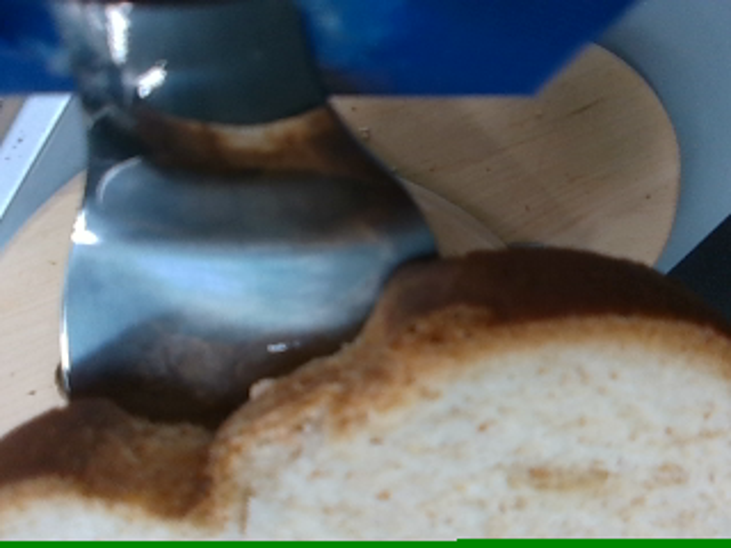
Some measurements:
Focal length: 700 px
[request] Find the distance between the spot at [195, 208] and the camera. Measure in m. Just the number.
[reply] 0.073
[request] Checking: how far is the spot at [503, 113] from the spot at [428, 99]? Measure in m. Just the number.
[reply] 0.020
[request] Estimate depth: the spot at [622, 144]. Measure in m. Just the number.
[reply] 0.185
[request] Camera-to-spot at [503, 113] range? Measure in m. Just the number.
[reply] 0.177
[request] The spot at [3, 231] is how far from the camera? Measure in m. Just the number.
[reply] 0.192
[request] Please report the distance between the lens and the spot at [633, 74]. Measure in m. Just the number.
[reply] 0.176
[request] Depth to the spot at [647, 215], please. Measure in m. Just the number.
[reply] 0.198
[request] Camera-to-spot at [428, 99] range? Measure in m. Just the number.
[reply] 0.172
